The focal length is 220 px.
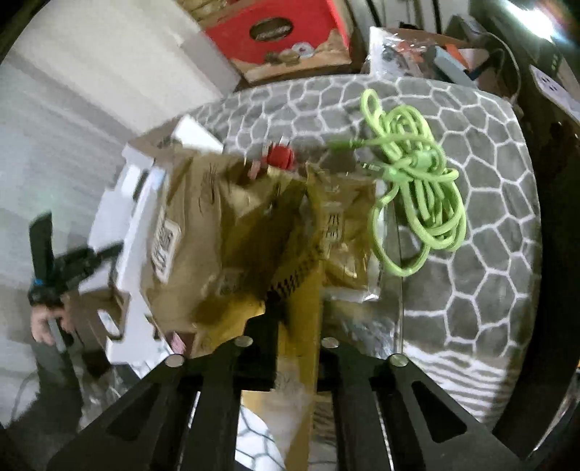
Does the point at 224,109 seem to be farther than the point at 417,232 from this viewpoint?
Yes

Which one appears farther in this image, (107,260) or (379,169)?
(107,260)

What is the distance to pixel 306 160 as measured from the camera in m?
0.177

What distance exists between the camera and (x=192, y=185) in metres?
0.106

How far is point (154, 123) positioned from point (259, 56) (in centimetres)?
33.0

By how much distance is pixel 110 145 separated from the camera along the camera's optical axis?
39.1 centimetres

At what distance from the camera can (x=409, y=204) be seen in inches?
4.67

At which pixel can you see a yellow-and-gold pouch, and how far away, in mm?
(253,225), 108 mm

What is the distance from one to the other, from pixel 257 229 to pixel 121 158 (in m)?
0.575

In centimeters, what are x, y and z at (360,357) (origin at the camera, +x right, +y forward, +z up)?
(2.7, 6.9, -4.3)

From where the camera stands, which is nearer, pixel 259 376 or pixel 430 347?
pixel 259 376

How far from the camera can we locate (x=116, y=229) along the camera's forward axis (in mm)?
270

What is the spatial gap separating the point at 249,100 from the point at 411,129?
19.7cm

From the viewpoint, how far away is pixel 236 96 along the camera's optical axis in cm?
25.0

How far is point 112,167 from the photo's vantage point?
1.436ft

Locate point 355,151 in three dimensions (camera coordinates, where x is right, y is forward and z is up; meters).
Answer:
(0.056, 0.160, 0.069)

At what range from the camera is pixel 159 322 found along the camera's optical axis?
12.1 centimetres

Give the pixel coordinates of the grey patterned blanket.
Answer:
(489, 217)

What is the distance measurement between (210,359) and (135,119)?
54.1 centimetres

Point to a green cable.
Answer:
(417, 188)
